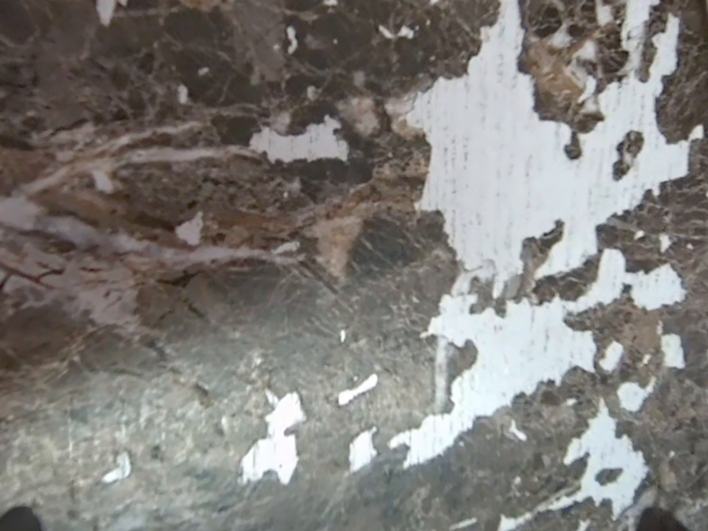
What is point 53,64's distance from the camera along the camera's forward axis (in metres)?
0.113

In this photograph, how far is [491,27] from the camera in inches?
5.87

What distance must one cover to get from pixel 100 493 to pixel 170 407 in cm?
2.3

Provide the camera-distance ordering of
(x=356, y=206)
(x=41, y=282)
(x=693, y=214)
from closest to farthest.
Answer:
(x=41, y=282)
(x=356, y=206)
(x=693, y=214)

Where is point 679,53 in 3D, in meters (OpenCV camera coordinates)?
(0.096, -0.059, 0.176)

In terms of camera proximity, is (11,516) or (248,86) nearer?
(11,516)

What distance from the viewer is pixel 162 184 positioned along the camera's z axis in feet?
0.417

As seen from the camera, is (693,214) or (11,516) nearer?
(11,516)

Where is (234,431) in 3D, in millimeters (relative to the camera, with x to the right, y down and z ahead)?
(-29, 36, 147)

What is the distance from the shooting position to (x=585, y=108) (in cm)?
16.7

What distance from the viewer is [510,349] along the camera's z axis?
0.576 feet

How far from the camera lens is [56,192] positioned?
0.391ft

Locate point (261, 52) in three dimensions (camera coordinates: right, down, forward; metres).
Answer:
(-0.020, -0.044, 0.128)

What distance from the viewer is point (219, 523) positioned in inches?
5.97

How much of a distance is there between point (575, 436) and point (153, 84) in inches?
6.11

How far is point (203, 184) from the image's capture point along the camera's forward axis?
130 millimetres

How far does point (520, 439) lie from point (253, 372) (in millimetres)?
85

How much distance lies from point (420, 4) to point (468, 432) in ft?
0.358

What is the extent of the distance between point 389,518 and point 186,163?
105 mm

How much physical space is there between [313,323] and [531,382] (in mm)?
72

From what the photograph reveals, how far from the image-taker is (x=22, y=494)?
13.1cm

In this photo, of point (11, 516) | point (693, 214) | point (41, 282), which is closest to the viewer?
point (11, 516)
